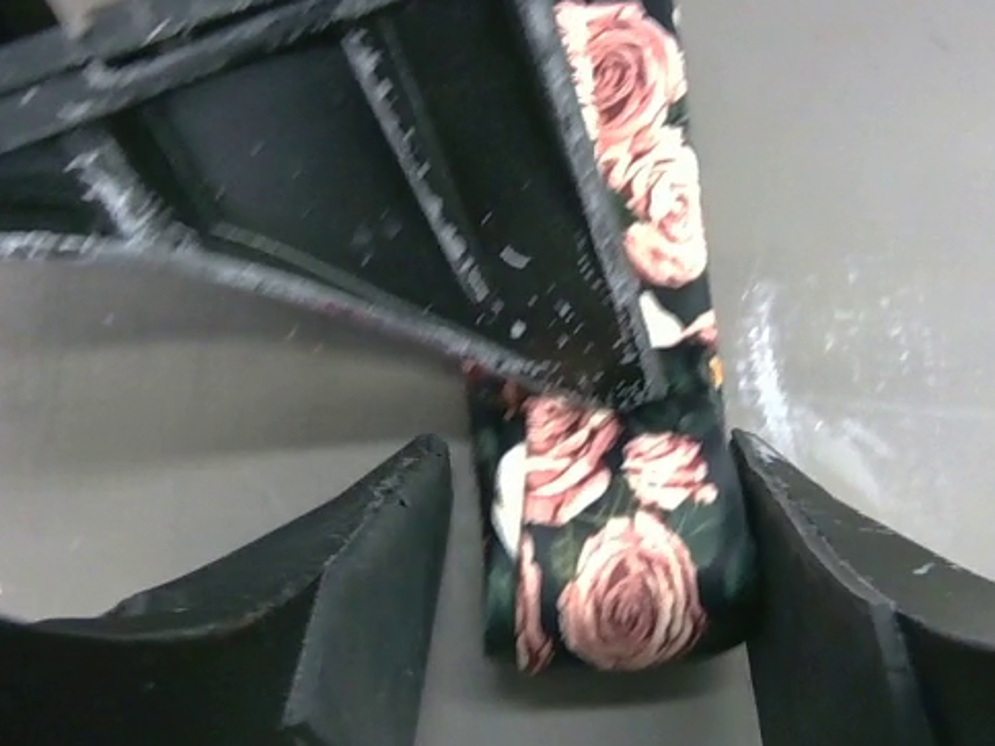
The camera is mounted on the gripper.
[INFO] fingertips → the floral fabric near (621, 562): 0.027 metres
